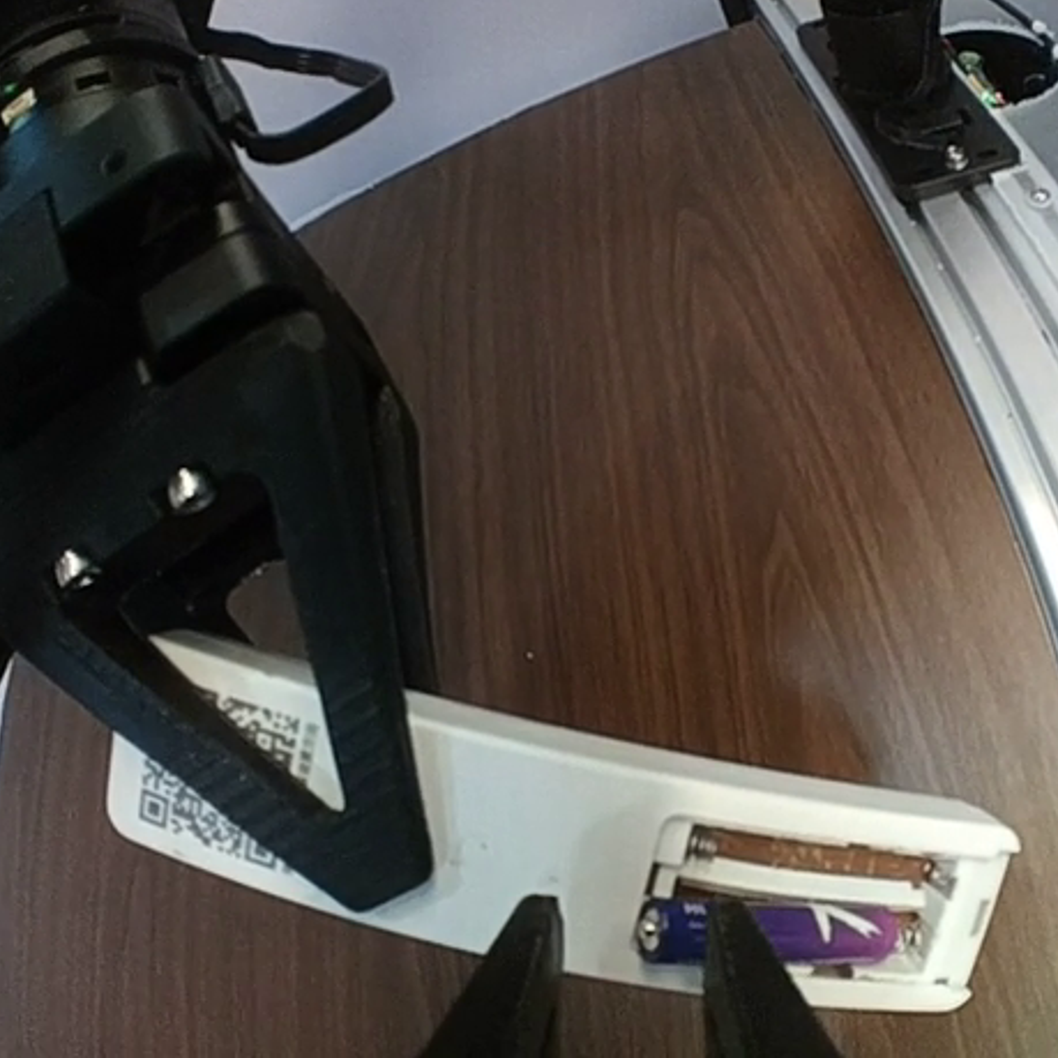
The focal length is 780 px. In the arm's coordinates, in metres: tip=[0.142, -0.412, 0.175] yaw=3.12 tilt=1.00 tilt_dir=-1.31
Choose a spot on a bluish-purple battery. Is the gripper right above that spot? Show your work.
Bluish-purple battery: at (805, 932)
Spot straight below the gripper: (665, 930)
Offset right in the image ≈ 0.019 m
Offset up in the image ≈ -0.001 m
Image right, in the arm's axes = (cos(yaw), sin(yaw)) = (cos(3.12), sin(3.12)) = (-1.000, 0.022)
Image up, in the arm's axes = (-sin(yaw), cos(yaw)) = (-0.022, -1.000)
Move = offset right × image right + offset up × image up = 0.019 × (-1.000, 0.022) + (-0.001) × (-0.022, -1.000) = (-0.019, 0.001) m
New position = tip + move = (0.142, -0.412) + (-0.019, 0.001) = (0.123, -0.411) m
Distance to move = √((-0.019)² + 0.001²) = 0.019 m
Lined up (within 0.02 m)? 0.019 < 0.02, so yes
